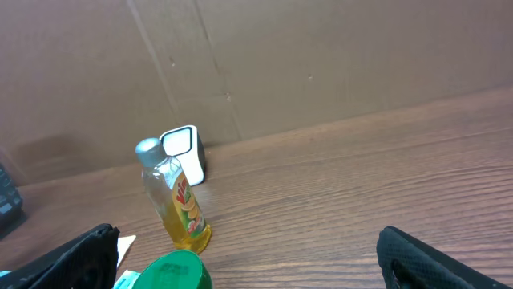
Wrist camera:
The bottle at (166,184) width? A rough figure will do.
Somewhere near 0.05 meters.

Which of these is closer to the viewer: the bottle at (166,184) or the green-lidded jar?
The green-lidded jar is closest.

